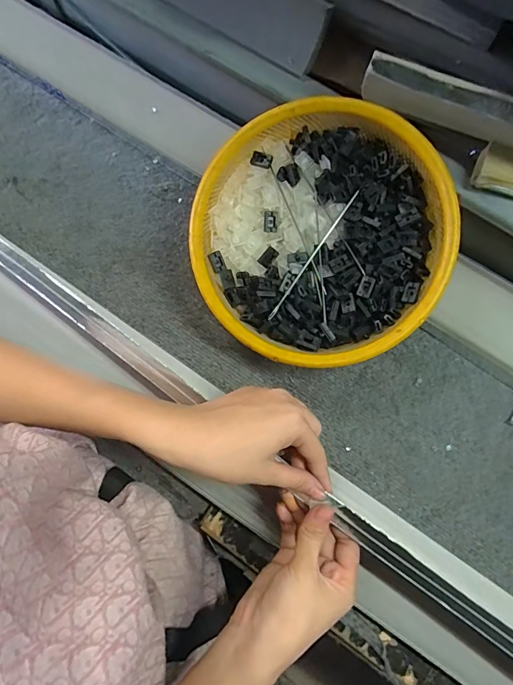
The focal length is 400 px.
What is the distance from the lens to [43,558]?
8.86 inches

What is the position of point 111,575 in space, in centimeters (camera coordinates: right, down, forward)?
(-9.1, 14.5, 25.2)

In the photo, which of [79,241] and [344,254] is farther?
[79,241]

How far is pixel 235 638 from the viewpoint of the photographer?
29.0cm

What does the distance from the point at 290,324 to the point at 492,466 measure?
25.2cm

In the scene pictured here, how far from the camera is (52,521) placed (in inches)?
10.41

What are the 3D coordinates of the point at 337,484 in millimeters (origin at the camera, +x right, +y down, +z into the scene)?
(73, 128, 362)

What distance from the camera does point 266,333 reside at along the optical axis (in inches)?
15.61

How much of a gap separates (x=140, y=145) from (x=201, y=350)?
265mm

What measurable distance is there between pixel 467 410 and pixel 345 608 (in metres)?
0.230

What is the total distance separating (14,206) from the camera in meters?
0.473

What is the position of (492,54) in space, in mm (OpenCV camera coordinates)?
(202, -247, 345)

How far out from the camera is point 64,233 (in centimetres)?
46.7

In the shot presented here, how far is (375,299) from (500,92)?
0.629 ft

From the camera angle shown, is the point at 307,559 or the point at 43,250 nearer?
the point at 307,559

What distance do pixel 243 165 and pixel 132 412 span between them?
253mm

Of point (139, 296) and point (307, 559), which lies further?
point (139, 296)

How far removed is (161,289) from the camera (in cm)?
45.2

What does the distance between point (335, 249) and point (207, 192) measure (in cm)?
13.2

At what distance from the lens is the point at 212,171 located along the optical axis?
36.8cm

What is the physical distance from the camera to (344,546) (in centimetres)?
33.0

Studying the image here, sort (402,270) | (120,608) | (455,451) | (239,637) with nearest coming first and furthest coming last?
(120,608), (239,637), (402,270), (455,451)

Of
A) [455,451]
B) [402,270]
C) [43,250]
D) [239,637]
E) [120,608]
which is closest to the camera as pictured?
[120,608]
